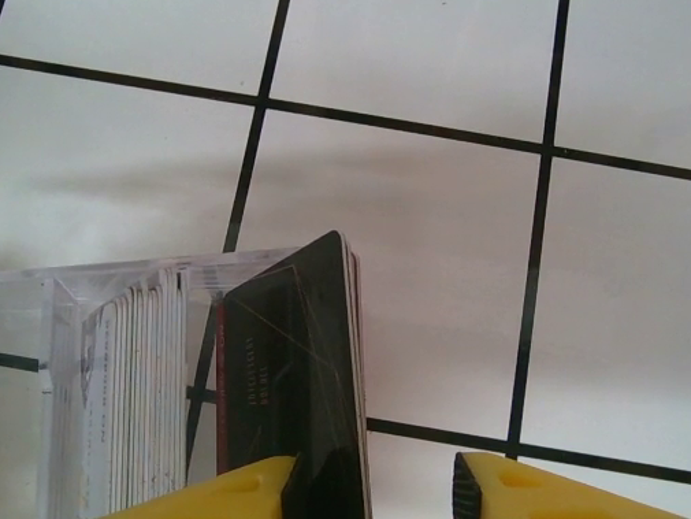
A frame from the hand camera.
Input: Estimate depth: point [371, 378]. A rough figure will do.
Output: Around 169 millimeters
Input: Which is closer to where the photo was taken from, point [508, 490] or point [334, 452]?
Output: Point [508, 490]
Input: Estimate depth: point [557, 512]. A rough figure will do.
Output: Around 67 millimeters
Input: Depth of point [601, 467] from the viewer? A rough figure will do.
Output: Around 162 millimeters
